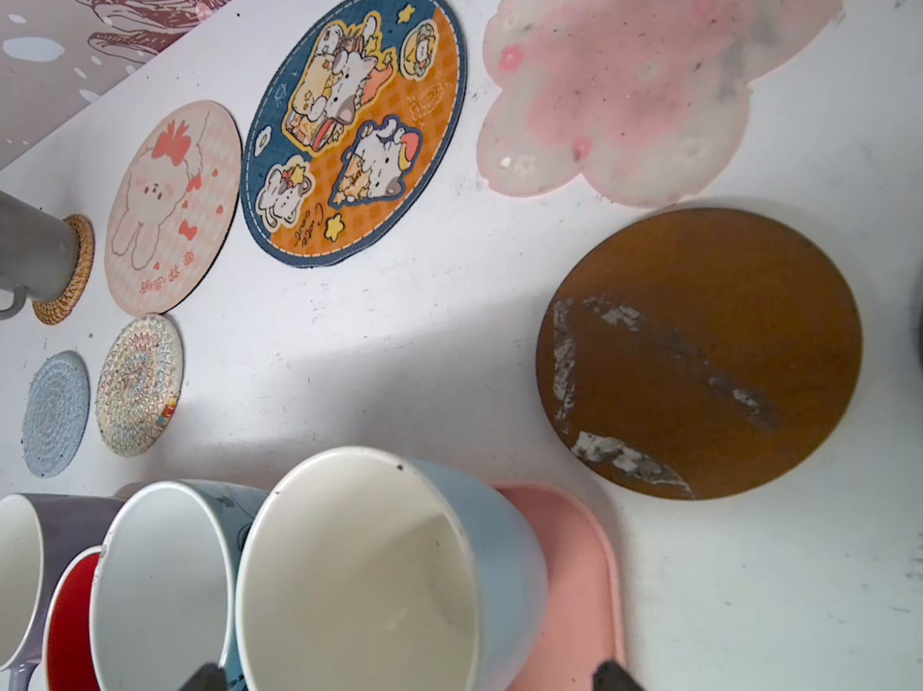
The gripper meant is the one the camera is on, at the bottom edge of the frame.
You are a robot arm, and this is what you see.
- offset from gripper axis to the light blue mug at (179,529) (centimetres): left: 10 / down: 4
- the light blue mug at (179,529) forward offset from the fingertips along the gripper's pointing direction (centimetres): 10
